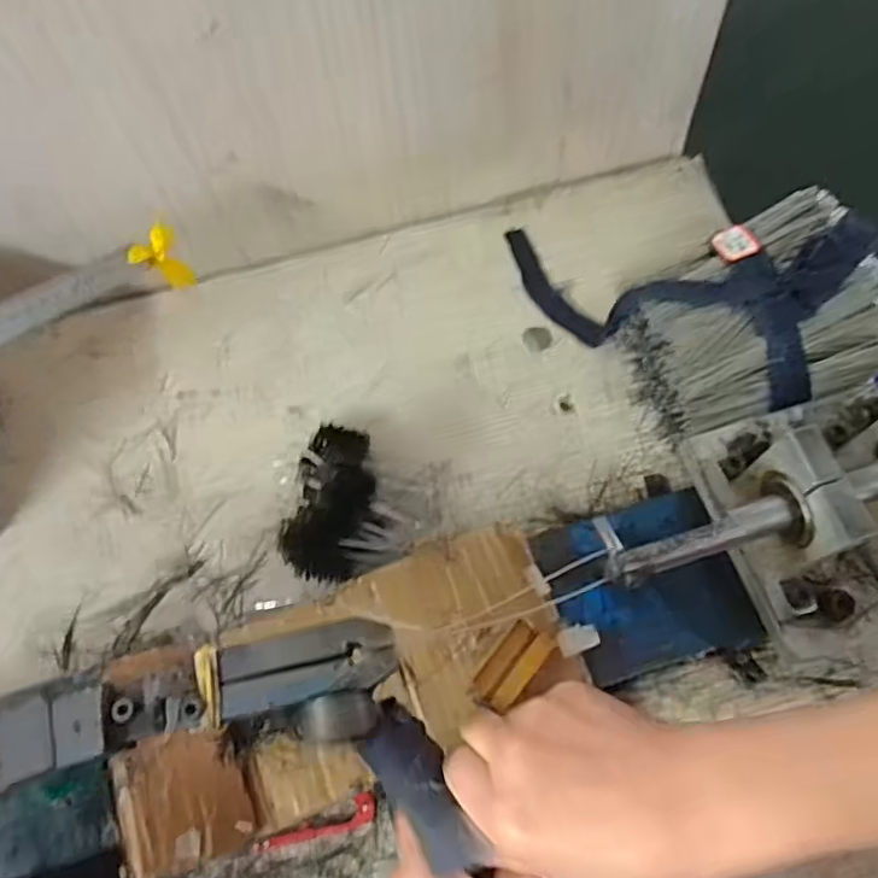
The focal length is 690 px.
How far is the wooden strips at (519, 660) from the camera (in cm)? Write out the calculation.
Endpoints: (541, 629), (480, 706)
True size ≈ 5.9 cm
Size in the image = √((541 - 480)² + (706 - 629)²) = 98 px
Depth = focal length × true size / size in the image = 690 × 5.9 / 98 = 41.5 cm
